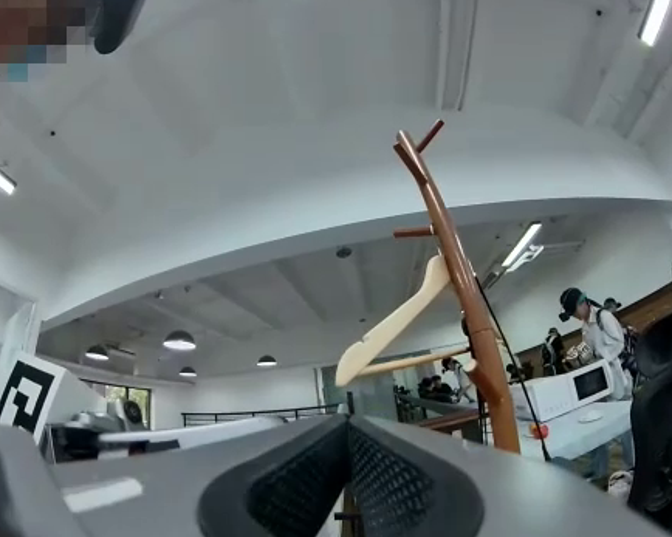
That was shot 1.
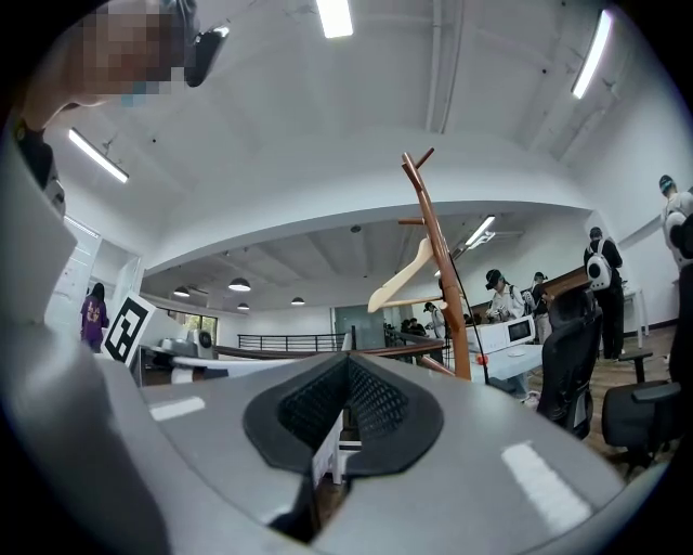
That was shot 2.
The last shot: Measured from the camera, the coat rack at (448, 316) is 0.28 meters away.
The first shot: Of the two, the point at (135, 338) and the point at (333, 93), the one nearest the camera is the point at (333, 93).
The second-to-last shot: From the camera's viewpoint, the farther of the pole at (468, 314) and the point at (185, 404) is the point at (185, 404).
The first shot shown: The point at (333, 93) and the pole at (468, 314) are 2.37 meters apart.
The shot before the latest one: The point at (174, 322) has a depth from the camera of 5.18 meters.
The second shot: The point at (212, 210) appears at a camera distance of 1.85 meters.
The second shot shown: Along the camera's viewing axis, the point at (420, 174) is 1.46 meters out.
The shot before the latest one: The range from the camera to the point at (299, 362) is 5.74 meters.
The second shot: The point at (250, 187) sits 1.84 meters from the camera.
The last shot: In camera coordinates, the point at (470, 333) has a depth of 1.39 meters.
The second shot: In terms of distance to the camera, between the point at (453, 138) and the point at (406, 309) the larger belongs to the point at (406, 309).
